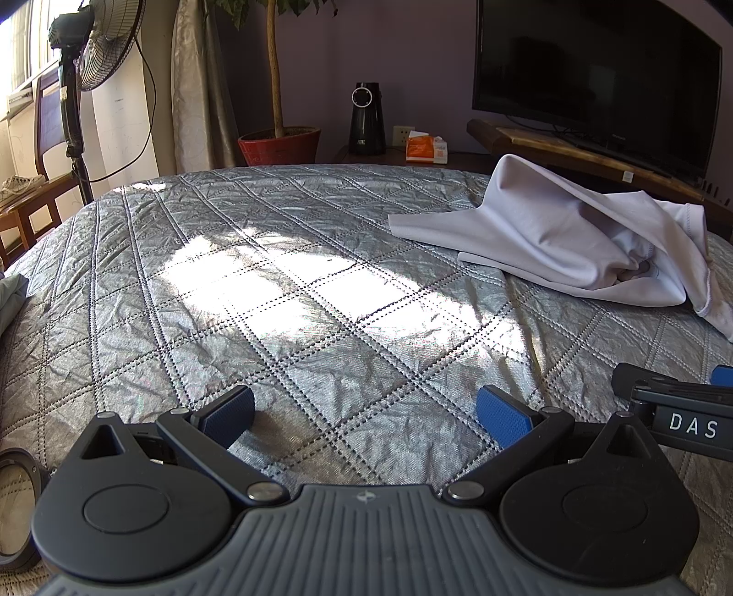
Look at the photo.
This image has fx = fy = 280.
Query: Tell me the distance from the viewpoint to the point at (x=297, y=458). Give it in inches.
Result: about 4.4 inches
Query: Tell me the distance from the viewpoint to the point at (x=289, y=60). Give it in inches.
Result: about 35.9 inches
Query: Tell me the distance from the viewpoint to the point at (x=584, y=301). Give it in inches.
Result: about 7.5 inches
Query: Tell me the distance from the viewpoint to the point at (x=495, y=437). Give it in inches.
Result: about 4.3 inches
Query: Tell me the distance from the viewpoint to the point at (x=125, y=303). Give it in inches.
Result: about 7.0 inches
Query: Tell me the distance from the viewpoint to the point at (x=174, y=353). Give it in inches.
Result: about 5.8 inches
